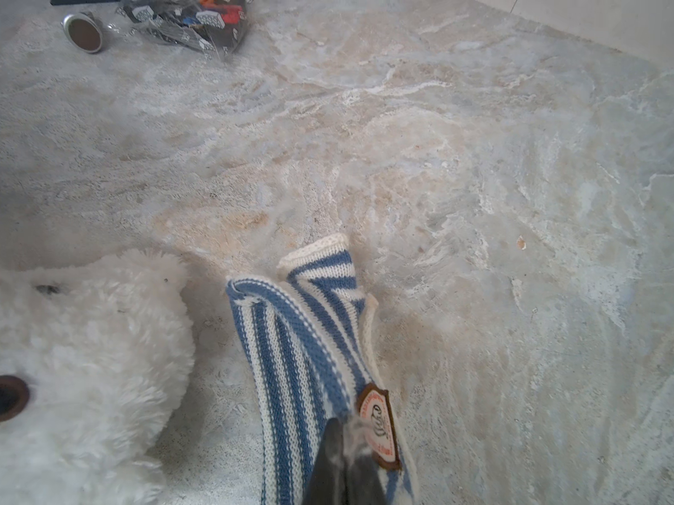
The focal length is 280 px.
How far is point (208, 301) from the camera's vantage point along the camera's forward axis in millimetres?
207

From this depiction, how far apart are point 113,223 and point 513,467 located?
33.1cm

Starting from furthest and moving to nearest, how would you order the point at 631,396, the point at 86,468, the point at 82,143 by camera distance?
the point at 82,143 > the point at 631,396 > the point at 86,468

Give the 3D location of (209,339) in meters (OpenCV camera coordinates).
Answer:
(-0.089, 0.058, 0.196)

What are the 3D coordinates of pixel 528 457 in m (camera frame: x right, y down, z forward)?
(0.124, 0.125, 0.176)

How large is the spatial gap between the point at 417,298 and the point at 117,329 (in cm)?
18.4

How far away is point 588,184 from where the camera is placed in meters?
0.270

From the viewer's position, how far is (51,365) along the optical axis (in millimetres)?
108

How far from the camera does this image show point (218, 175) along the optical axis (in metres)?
0.252

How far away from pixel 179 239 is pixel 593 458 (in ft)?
1.069

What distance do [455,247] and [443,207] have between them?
3.7 centimetres

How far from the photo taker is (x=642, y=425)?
7.39 inches

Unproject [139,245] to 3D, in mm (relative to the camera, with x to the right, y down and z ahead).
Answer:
(-153, -4, 222)

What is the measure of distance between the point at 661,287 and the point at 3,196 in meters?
0.539

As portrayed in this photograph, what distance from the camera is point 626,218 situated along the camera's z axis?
257 mm

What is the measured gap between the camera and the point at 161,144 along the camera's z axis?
0.861 feet

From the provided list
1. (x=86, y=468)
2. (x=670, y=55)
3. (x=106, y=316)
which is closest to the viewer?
(x=86, y=468)

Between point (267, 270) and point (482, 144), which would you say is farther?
point (482, 144)

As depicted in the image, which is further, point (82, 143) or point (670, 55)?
point (670, 55)

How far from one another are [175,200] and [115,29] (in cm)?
22.3

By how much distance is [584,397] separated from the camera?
19.3 cm

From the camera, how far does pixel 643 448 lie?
18.2 centimetres

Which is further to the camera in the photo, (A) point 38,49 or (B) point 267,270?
(A) point 38,49
